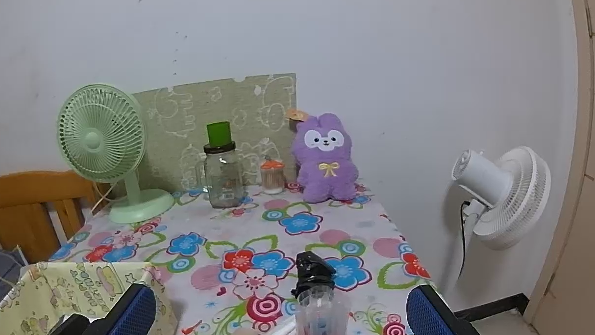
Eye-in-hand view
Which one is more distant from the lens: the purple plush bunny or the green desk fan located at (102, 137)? The purple plush bunny
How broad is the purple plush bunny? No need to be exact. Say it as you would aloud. One hundred twenty millimetres
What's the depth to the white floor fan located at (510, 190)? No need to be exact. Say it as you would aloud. Five hundred ninety-nine millimetres
